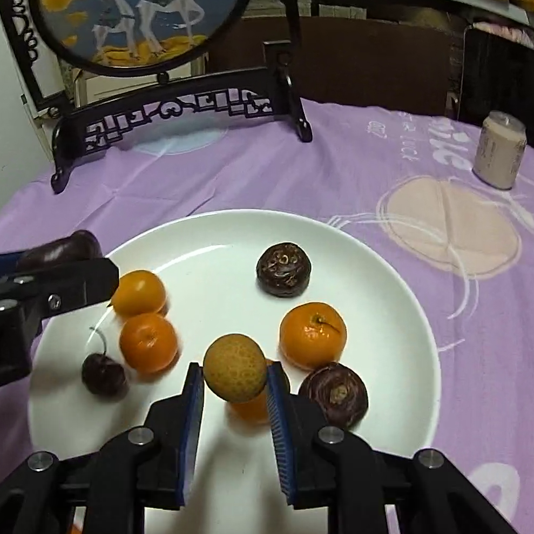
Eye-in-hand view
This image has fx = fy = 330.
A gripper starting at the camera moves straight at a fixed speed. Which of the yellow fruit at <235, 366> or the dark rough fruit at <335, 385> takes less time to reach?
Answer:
The yellow fruit.
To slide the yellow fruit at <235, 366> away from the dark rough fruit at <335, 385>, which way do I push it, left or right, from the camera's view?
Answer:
Left.
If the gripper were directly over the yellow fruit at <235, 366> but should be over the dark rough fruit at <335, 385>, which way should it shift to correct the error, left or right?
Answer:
Right.
